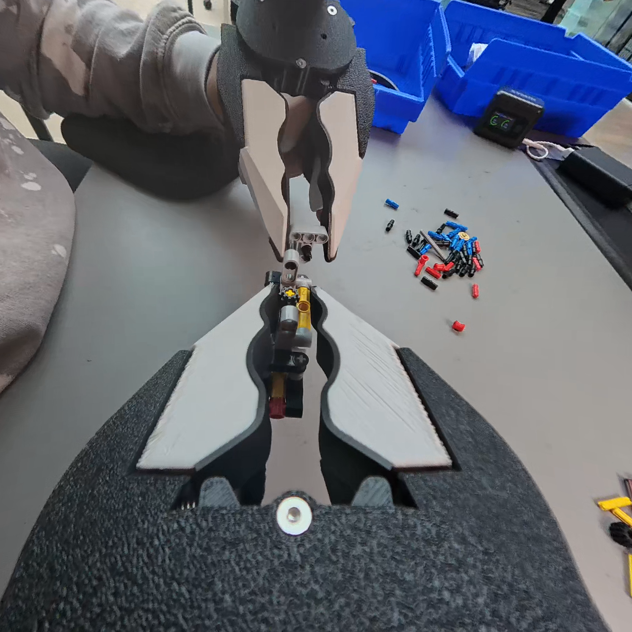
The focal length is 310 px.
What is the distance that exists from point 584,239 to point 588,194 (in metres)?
0.13

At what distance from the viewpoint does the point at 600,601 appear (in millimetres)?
180

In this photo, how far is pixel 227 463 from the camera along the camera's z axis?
64mm

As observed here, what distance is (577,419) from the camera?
0.25 m

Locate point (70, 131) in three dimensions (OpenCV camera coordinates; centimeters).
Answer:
(-24.1, -18.0, 28.7)

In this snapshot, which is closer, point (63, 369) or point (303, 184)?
point (63, 369)

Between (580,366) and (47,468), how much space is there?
393 mm

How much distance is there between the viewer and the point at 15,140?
22.8 cm

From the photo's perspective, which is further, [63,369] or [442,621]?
[63,369]

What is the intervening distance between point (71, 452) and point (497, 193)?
51.7 cm

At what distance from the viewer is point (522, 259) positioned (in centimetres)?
35.0

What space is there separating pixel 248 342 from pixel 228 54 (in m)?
0.17

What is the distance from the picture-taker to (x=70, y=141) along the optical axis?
0.29 metres

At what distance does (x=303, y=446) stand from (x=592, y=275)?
0.38 meters

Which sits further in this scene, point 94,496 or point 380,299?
point 380,299

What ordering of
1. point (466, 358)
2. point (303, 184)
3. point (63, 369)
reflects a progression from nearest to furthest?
point (63, 369), point (466, 358), point (303, 184)

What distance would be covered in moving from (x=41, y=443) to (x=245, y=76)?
0.23m

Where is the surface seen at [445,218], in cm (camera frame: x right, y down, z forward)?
(14.8, -11.2, 36.5)

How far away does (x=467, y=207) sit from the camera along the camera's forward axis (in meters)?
0.39

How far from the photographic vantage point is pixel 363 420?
7.4 centimetres

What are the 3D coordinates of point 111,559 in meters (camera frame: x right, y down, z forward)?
(-0.031, 0.037, 0.044)

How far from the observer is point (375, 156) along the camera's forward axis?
16.18 inches

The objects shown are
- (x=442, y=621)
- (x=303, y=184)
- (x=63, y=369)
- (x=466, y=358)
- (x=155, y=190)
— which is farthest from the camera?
(x=303, y=184)
